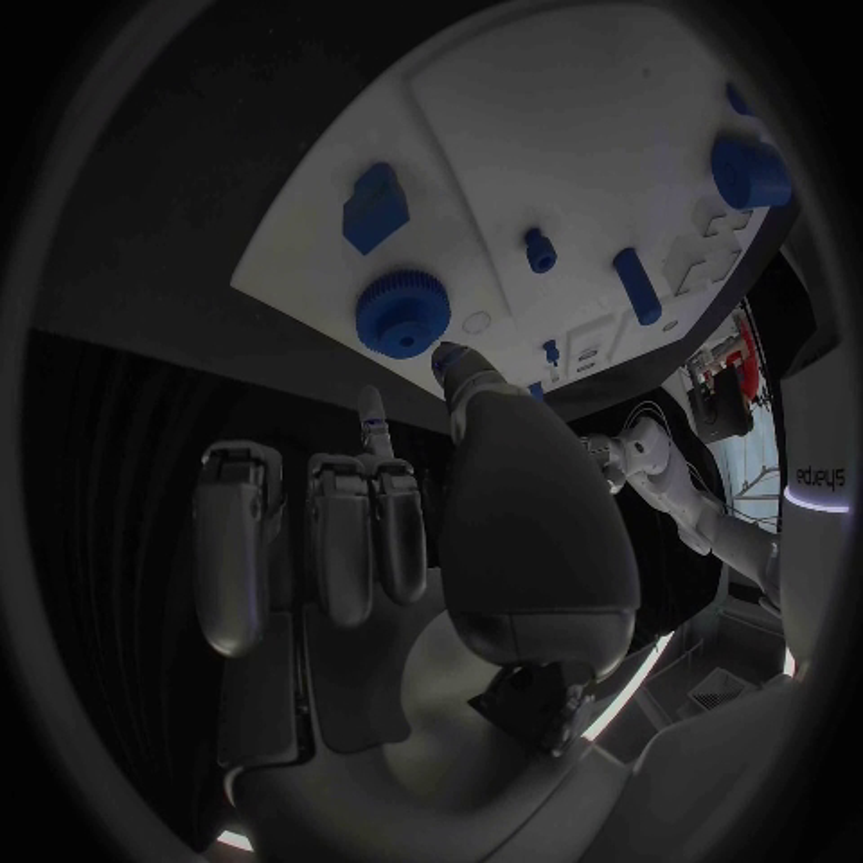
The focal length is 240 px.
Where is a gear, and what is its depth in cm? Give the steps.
Pixel: (403, 313)
Edge pixels: (403, 270), (403, 358)
Span in pixels = 358 - 270 = 88 px
Real span ≈ 4.9 cm
Distance = focal length × real span / span in pixels = 240 × 4.9 / 88 = 13.4 cm
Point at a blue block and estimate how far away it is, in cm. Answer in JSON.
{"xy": [374, 204], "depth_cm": 6.5}
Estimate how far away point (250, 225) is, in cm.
8.0
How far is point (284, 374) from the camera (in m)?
0.194
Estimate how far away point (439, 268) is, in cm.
12.7
